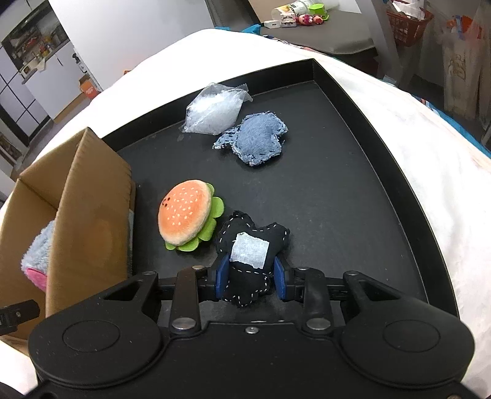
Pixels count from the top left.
Does the plush hamburger measure wider than 3 centimetres across?
(A) Yes (B) No
Answer: (A) Yes
I'm trying to figure out if the cardboard box seen at 80,184 or the grey fuzzy cloth seen at 254,140 is closer to the camera. Which?
(A) the grey fuzzy cloth (B) the cardboard box
Answer: (B) the cardboard box
